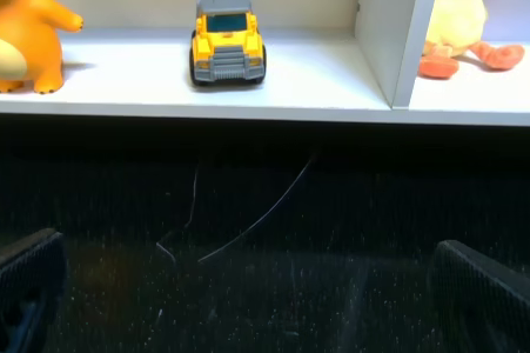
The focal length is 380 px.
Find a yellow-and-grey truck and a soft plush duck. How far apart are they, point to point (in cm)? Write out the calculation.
Yellow-and-grey truck: at (227, 35), depth: about 30.1 cm
Soft plush duck: at (460, 0), depth: about 32.3 cm
Gap in the image plane: about 20.2 cm
Depth gap = 32.3 - 30.1 = 2.2 cm
Straight-line distance = sqrt(gap in the image plane^2 + depth gap^2) = sqrt(20.2^2 + 2.2^2) = 20.3 cm
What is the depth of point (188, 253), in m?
0.291
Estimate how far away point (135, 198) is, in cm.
34.7
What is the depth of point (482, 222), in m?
0.305
